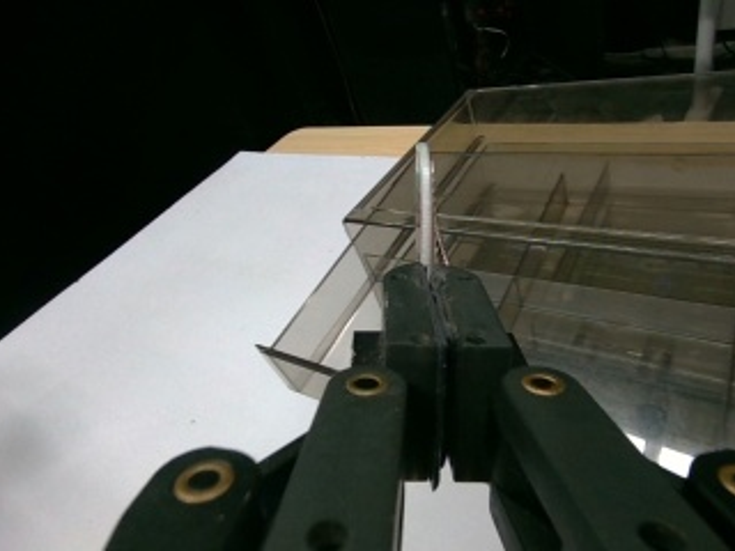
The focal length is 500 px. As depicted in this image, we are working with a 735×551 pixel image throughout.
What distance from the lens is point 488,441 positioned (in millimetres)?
74

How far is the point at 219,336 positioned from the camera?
36.7 centimetres

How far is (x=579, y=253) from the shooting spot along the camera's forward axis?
186mm

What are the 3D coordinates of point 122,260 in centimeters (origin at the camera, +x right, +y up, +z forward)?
(-24.8, 1.5, 51.4)

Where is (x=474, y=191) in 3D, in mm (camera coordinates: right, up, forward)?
(65, 51, 303)

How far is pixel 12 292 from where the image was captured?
33.07 inches

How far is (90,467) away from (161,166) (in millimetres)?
852

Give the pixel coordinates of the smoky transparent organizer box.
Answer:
[635, 276]

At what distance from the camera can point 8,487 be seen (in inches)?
12.67

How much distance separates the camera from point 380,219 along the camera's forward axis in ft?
0.732

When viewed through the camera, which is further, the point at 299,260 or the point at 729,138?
the point at 299,260

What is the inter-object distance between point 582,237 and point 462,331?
129 millimetres

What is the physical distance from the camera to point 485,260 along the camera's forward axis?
199 millimetres

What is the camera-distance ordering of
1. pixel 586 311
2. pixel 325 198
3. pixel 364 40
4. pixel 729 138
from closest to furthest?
pixel 586 311
pixel 729 138
pixel 325 198
pixel 364 40

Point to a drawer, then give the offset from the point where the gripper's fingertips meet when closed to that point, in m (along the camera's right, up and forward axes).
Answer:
(329, 322), offset (-0.029, -0.014, 0.104)

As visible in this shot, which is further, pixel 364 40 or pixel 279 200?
pixel 364 40

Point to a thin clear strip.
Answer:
(426, 207)

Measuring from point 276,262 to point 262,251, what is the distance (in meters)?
0.029

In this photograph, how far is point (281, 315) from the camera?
36.2 cm

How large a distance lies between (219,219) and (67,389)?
207 millimetres
